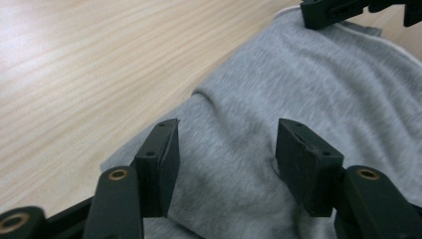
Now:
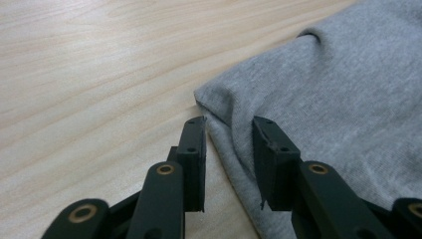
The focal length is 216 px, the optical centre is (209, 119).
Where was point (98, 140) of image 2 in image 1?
out of view
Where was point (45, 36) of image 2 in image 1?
out of view
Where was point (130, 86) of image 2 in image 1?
out of view
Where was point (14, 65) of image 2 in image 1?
out of view
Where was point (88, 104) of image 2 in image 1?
out of view
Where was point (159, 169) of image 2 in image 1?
on the gripper
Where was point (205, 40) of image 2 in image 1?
[51, 37]
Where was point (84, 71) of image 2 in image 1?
out of view
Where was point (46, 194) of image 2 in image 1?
out of view
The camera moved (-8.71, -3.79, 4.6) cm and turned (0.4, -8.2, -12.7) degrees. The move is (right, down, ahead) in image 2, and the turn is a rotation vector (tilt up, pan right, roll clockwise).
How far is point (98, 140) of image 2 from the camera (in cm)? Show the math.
Same point in image 1: out of view, so can't triangulate
Depth by eye ≈ 10.9 cm
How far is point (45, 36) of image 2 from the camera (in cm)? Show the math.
Same point in image 1: out of view, so can't triangulate
Depth by eye ≈ 13.4 cm
